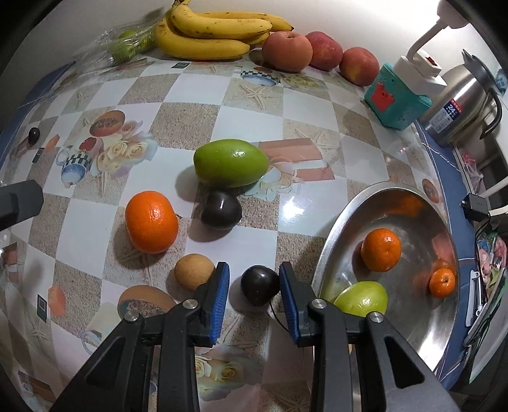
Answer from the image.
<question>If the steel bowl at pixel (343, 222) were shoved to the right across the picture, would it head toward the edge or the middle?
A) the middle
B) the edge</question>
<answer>B)</answer>
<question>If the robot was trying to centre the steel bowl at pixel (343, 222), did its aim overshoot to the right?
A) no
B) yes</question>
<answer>A)</answer>
